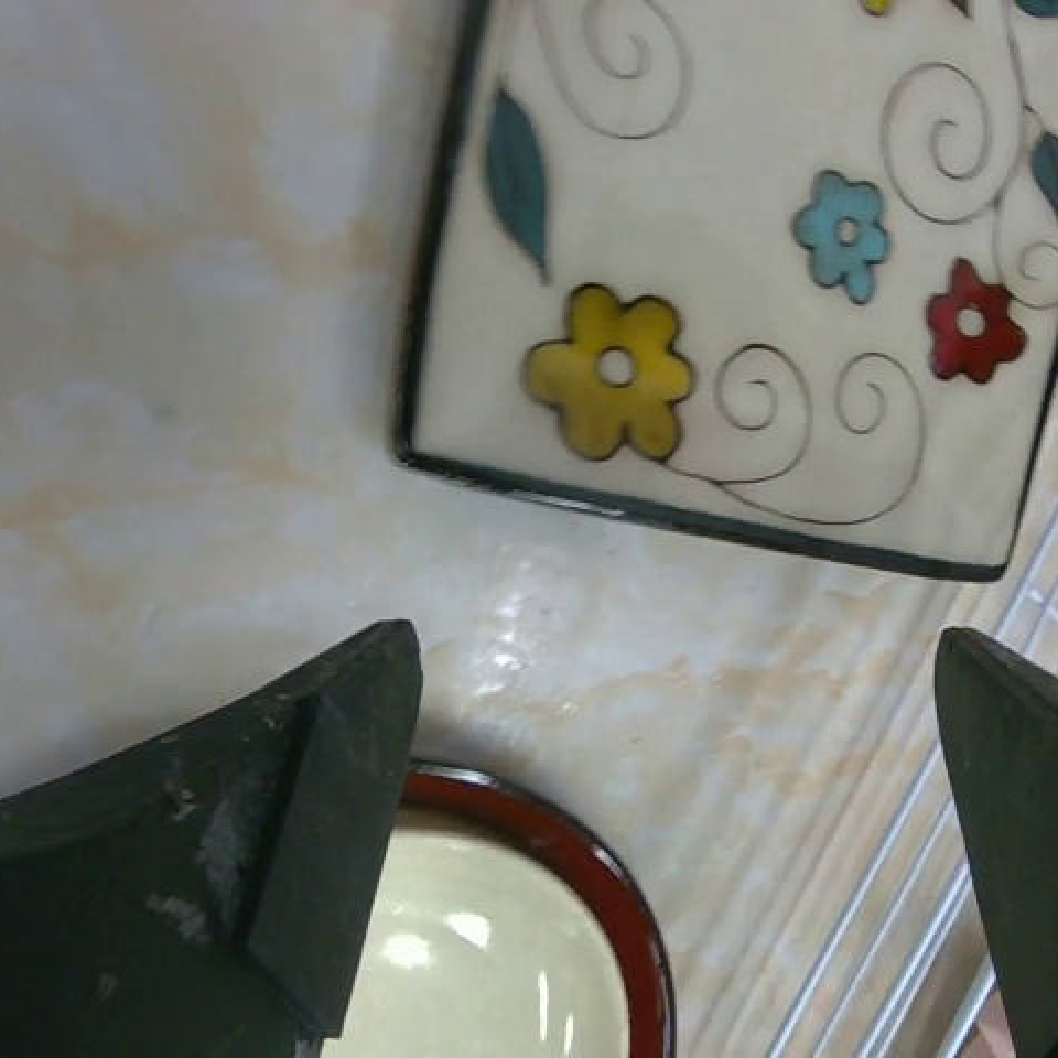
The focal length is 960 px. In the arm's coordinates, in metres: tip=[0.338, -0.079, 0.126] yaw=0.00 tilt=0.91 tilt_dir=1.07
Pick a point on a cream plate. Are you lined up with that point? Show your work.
Cream plate: pixel (488, 979)
Going straight down, the gripper lands at: (445, 566)
Error right in the picture ≈ 0.006 m
Error up in the picture ≈ -0.110 m
Picture right, in the arm's axes = (cos(yaw), sin(yaw)) = (cos(0.00), sin(0.00)) = (1.000, 0.000)
Picture up, in the arm's axes = (-sin(yaw), cos(yaw)) = (0.000, 1.000)
Move = error right × picture right + error up × picture up = 0.006 × (1.000, 0.000) + (-0.110) × (0.000, 1.000) = (0.006, -0.110) m
Goal = tip + move = (0.338, -0.079) + (0.006, -0.110) = (0.344, -0.189) m
Distance to move = √(0.006² + (-0.110)²) = 0.110 m
Lined up (within 0.02 m)? 0.110 ≥ 0.02, so no
